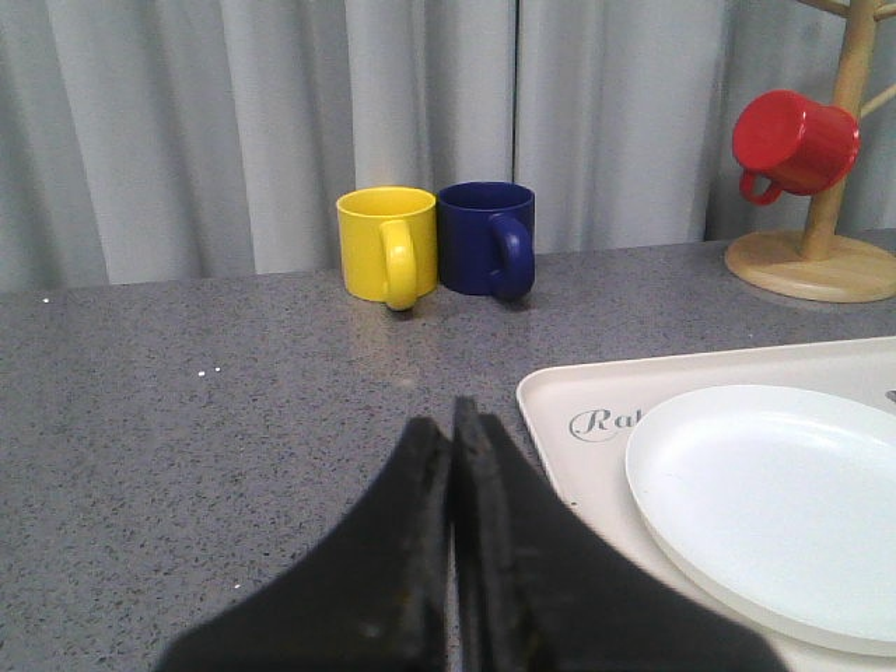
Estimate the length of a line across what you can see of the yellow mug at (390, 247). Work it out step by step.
Real span ≈ 8.4 cm
Endpoints: (341, 250), (436, 246)
Span in pixels = √((436 − 341)² + (250 − 246)²) = 95 px
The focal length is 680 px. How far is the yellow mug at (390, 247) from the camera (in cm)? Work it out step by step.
Depth = focal length × real span / span in pixels = 680 × 8.4 / 95 = 60.1 cm
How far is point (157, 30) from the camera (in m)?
0.599
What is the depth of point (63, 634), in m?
0.305
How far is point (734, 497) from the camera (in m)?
0.369
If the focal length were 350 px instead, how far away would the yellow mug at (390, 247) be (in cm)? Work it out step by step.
Depth = focal length × real span / span in pixels = 350 × 8.4 / 95 = 30.9 cm
